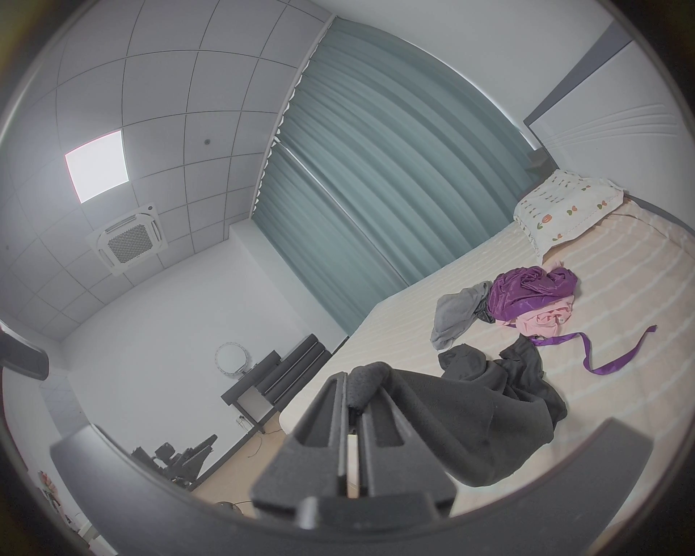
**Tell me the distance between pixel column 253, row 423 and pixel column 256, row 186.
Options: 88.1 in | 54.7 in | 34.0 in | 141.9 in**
141.9 in

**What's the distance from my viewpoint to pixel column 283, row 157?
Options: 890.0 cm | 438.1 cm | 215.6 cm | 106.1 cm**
215.6 cm

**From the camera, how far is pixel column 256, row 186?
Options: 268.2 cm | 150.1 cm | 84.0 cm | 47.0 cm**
268.2 cm

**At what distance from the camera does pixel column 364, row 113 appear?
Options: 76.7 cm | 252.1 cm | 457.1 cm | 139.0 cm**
139.0 cm

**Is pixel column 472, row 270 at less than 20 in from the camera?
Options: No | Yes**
No

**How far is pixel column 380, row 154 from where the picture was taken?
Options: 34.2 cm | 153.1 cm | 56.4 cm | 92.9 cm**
153.1 cm

